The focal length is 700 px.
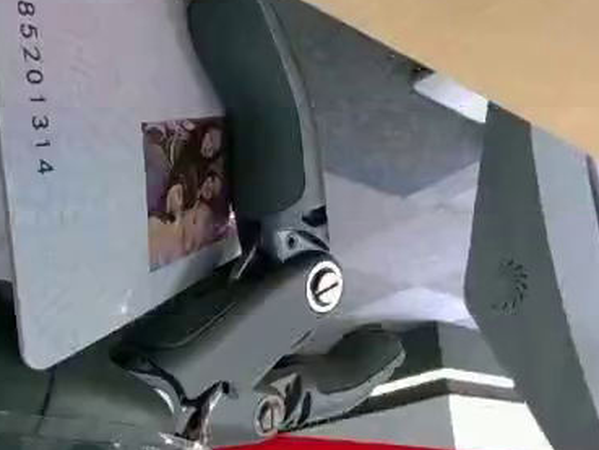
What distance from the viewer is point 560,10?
0.861 ft

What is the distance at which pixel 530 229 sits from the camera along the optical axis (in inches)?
49.09

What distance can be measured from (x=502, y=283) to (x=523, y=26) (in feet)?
3.456

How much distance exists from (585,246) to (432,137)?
0.588m

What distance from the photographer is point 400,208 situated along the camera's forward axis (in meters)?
2.140

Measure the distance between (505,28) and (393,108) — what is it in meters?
1.408

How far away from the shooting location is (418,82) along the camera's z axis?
153.9 cm

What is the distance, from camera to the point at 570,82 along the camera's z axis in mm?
305

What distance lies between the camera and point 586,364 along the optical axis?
1136 millimetres

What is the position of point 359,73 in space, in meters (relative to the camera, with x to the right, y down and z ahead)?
(0.131, -0.332, 1.522)

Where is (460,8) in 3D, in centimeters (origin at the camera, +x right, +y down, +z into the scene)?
(6.0, -8.1, 25.7)

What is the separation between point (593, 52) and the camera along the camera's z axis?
28.7 centimetres

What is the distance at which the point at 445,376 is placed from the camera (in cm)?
301.6

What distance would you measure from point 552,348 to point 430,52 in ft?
3.277

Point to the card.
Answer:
(94,80)
